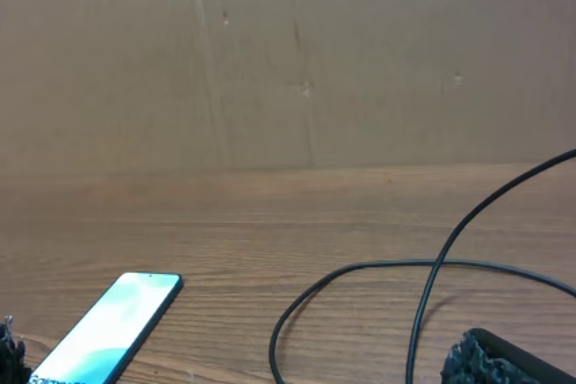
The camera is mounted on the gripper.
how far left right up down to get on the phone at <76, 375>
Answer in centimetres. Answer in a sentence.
It needs 13.5 centimeters to the left and 20.8 centimeters down.
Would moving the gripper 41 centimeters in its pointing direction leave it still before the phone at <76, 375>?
No.
